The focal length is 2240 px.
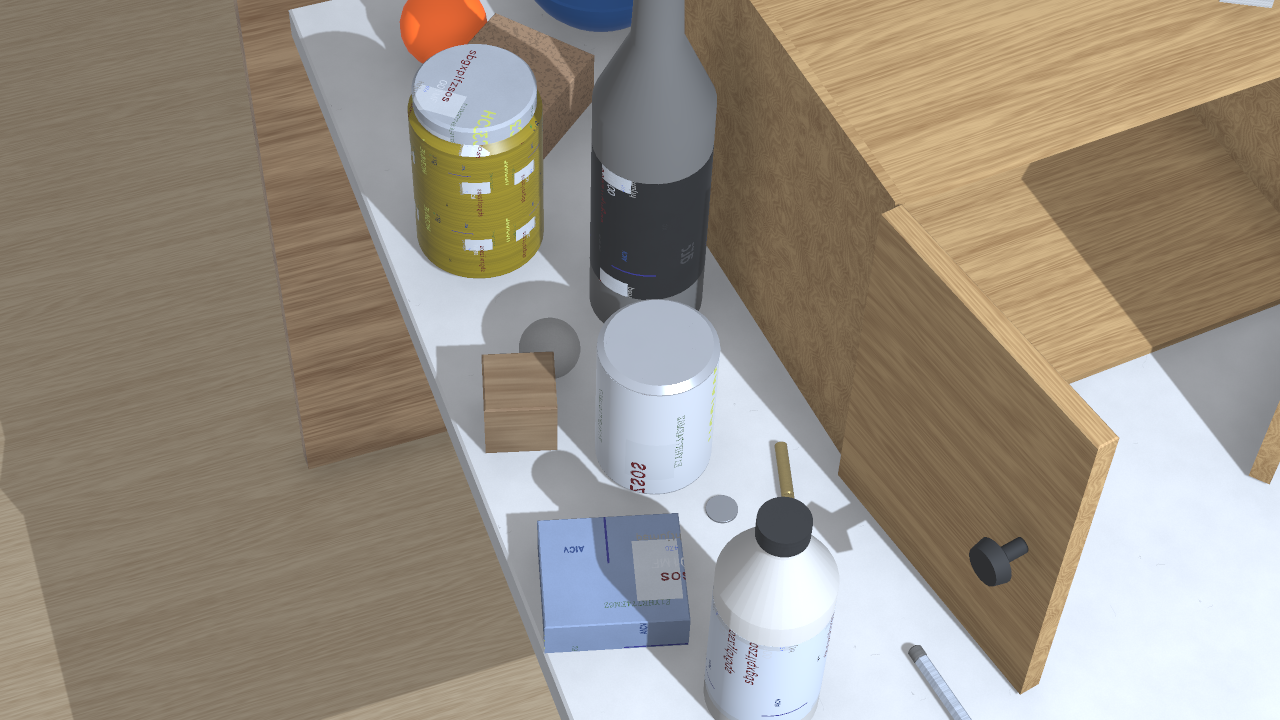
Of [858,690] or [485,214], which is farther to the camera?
[485,214]

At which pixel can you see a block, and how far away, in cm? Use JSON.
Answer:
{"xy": [520, 402], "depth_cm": 139.0}

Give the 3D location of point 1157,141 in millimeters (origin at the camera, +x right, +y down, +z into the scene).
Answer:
(369, -156, 1599)

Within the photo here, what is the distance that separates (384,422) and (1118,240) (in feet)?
3.516

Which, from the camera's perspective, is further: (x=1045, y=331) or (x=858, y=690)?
(x=1045, y=331)

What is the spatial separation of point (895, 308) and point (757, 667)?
0.701 ft

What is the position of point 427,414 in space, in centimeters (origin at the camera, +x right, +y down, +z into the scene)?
(-23.0, 5.9, 242.9)

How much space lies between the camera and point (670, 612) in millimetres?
1318

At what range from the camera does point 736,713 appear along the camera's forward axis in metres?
1.281

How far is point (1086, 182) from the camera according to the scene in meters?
1.573

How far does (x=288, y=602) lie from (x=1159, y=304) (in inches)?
44.21

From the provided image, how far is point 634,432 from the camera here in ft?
4.441

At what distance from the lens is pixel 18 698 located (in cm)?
224.5

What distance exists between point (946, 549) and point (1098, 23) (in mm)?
322

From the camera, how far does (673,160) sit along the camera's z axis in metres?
1.352

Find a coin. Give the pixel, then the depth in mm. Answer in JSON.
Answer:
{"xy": [721, 509], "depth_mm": 1397}

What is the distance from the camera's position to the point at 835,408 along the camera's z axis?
141.1 cm

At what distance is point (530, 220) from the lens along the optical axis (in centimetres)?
148.5

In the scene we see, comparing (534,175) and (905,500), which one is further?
(534,175)
